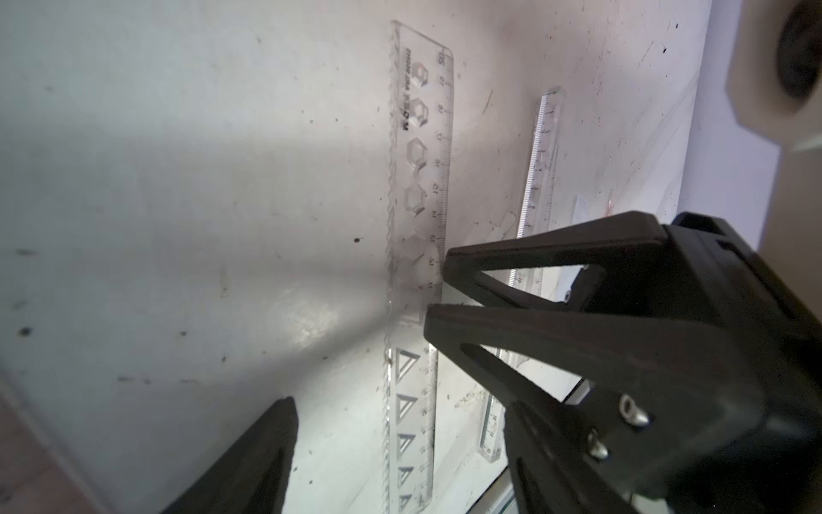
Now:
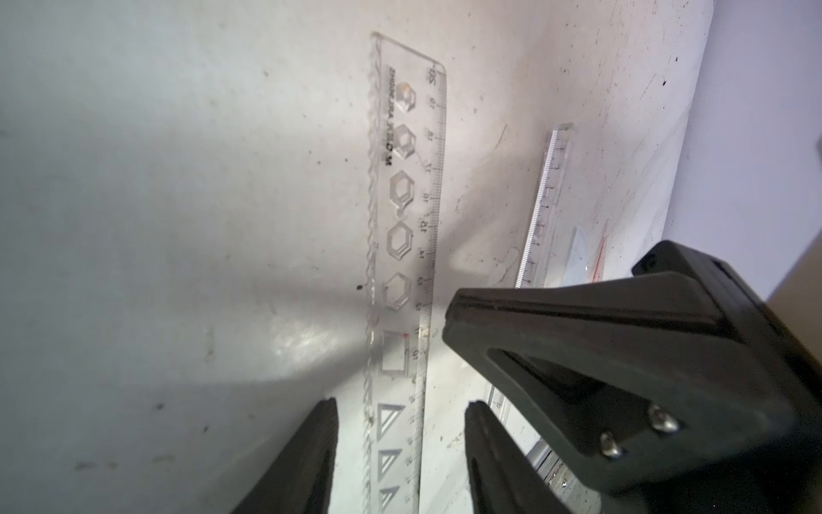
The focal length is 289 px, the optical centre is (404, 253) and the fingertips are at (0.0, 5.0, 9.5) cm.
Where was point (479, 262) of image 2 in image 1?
[474, 224]
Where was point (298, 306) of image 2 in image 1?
[300, 253]
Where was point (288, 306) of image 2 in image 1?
[292, 253]
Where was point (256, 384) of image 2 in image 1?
[268, 322]
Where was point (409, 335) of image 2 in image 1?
[424, 288]
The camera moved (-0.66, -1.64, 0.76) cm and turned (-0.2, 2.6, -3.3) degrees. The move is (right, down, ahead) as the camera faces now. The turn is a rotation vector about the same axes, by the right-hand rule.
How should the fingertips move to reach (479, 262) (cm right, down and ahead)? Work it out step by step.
In image 1: (474, 224)
Lens distortion: small
With the camera's turn undone = (474, 224) rotated by (0.2, -2.6, 3.3) degrees = (462, 227)
Parallax in y = 227 - 262 = -35 px
Pixels from centre = 227 - 253 = -26 px
Depth = (focal length * move down - pixels from centre * move ahead) / parallax = (289 * (-1.64) - (-26) * 0.76) / (-35) = (-473.96 - (-19.76)) / (-35) = -454.2 / (-35) = 13.0 cm
Right of the camera = (x - centre x) * depth / focal length = (479 - 404) * 13.0 / 289 = 3.4 cm
Down from the camera = (y - centre y) * depth / focal length = (262 - 253) * 13.0 / 289 = 0.4 cm
Offset = (right, down, depth) - fingertips = (3.4, 0.4, 13.0) - (0.0, 5.0, 9.5) = (3.4, -4.6, 3.5) cm
Between the fingers? no
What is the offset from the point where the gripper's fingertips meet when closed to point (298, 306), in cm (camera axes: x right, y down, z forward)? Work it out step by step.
In image 1: (300, 253)
Lens distortion: small
With the camera's turn undone = (300, 253) rotated by (0.2, -2.6, 3.3) degrees = (285, 246)
Parallax in y = 246 - 306 = -60 px
Pixels from centre = 246 - 253 = -7 px
Depth = (focal length * move down - pixels from centre * move ahead) / parallax = (289 * (-1.64) - (-7) * 0.76) / (-60) = (-473.96 - (-5.32)) / (-60) = -468.64 / (-60) = 7.8 cm
Right of the camera = (x - centre x) * depth / focal length = (298 - 404) * 7.8 / 289 = -2.9 cm
Down from the camera = (y - centre y) * depth / focal length = (306 - 253) * 7.8 / 289 = 1.4 cm
Offset = (right, down, depth) - fingertips = (-2.9, 1.4, 7.8) - (0.0, 5.0, 9.5) = (-2.9, -3.6, -1.7) cm
Between the fingers? no
